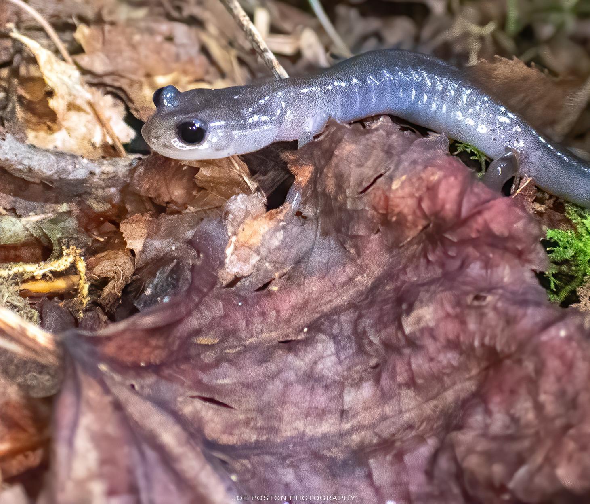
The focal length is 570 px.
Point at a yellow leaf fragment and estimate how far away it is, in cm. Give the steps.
Position in the image: (71, 109)
Edge pixels: (11, 33), (106, 154)
Size in pixels = sqrt((106 - 11)^2 + (154 - 33)^2) = 154 px
Actual size ≈ 1.6 cm
Distance from the camera = focal length * actual size / size in pixels = 570 * 1.6 / 154 = 5.9 cm
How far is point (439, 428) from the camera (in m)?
0.04
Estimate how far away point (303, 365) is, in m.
0.04
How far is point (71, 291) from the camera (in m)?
0.05
